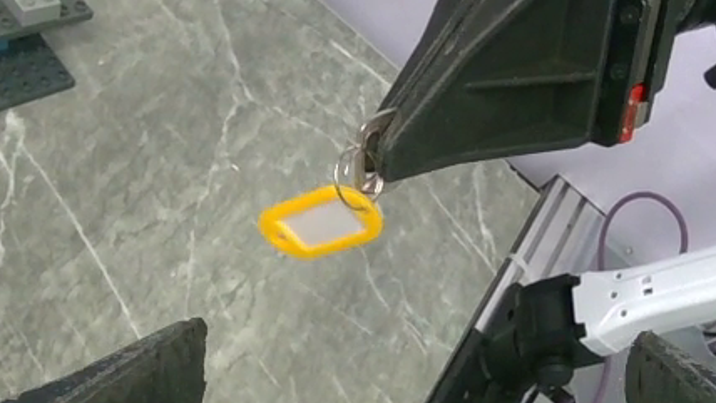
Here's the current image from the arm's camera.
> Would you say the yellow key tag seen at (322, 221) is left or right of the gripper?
Left.
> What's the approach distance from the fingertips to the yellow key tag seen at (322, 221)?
6.5 cm.
